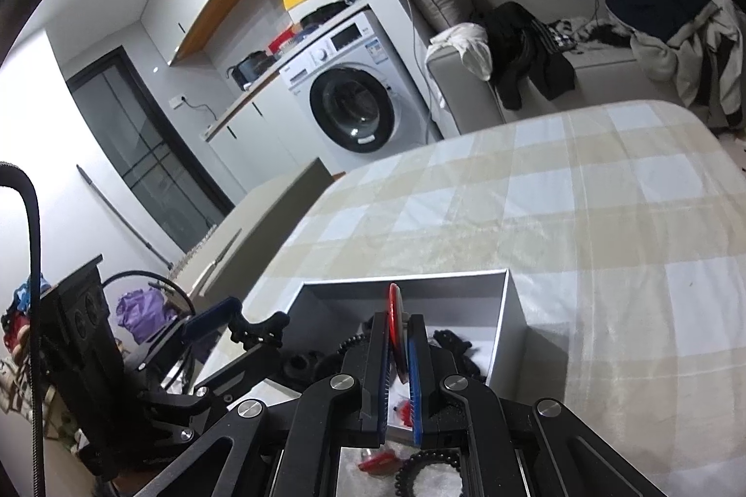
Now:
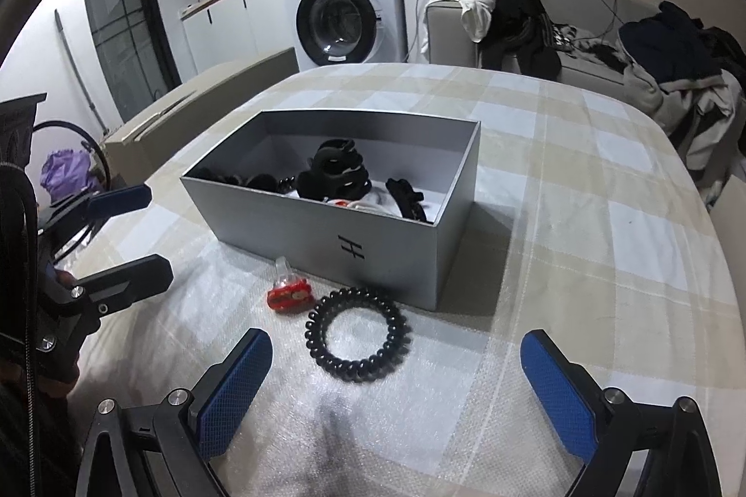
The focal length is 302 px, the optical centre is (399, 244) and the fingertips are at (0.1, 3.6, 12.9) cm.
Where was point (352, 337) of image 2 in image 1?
[434, 488]
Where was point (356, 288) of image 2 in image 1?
[431, 450]
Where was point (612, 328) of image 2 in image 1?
[673, 429]
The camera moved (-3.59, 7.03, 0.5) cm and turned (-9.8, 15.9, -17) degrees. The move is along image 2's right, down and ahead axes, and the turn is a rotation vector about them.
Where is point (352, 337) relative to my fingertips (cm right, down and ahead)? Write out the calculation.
Same point in image 1: (434, 488)
Lens distortion: too large to triangulate
Depth by eye ≈ 15.2 cm
Right of the camera ≈ -2.5 cm
Down from the camera ≈ 4.9 cm
From the fingertips = (right, down, depth) - fingertips = (-2.5, 4.9, 15.2) - (0.1, 3.6, 12.9) = (-2.6, 1.3, 2.3) cm
Between the fingers? no
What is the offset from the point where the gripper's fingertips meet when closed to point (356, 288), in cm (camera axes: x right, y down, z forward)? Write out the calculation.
Same point in image 1: (431, 450)
Lens distortion: too large to triangulate
Depth by eye ≈ 16.3 cm
Right of the camera = (x - centre x) · depth / focal length = (356 - 399) · 16.3 / 302 = -2.3 cm
Down from the camera = (y - centre y) · depth / focal length = (288 - 244) · 16.3 / 302 = 2.4 cm
From the fingertips = (right, down, depth) - fingertips = (-2.3, 2.4, 16.3) - (0.1, 3.6, 12.9) = (-2.4, -1.2, 3.4) cm
Between the fingers? no
